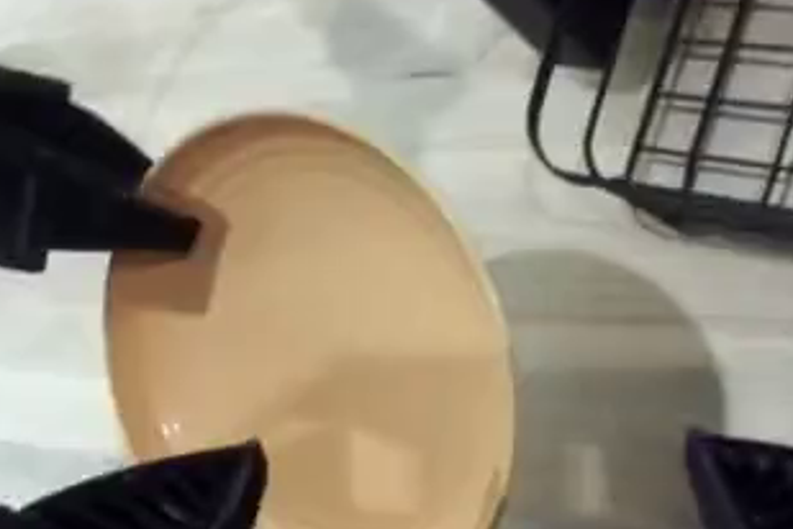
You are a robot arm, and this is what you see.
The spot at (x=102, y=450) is 0.0 in above the table.
